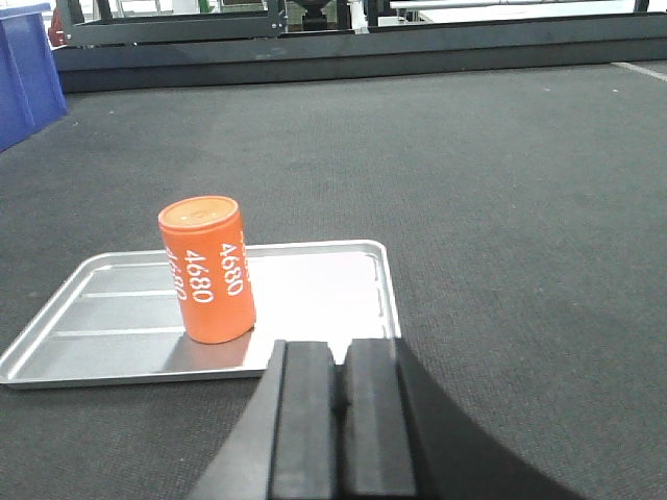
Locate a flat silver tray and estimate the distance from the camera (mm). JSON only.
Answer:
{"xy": [115, 314], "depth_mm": 357}

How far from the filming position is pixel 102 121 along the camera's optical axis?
2.683 ft

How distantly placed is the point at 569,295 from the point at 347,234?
17.9 centimetres

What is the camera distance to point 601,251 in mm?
399

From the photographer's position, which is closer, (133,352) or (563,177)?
(133,352)

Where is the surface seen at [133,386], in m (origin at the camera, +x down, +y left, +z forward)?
(0.088, 0.112, 0.295)

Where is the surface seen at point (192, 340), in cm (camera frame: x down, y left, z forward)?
(6.8, 8.8, 32.7)

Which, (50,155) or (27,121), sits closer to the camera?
(50,155)

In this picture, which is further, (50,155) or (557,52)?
(557,52)

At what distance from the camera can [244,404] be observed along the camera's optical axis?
0.280 metres

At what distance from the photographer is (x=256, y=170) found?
0.595 m

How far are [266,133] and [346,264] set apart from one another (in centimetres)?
37.4

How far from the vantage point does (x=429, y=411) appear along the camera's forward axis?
0.086 metres

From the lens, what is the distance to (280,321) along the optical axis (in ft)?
1.108

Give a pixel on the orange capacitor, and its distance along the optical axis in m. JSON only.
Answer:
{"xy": [207, 270], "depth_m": 0.300}

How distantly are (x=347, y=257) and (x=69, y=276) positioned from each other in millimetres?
218

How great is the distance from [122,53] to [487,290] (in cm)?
90.6

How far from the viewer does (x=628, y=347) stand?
30.4 cm

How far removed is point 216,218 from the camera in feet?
0.982
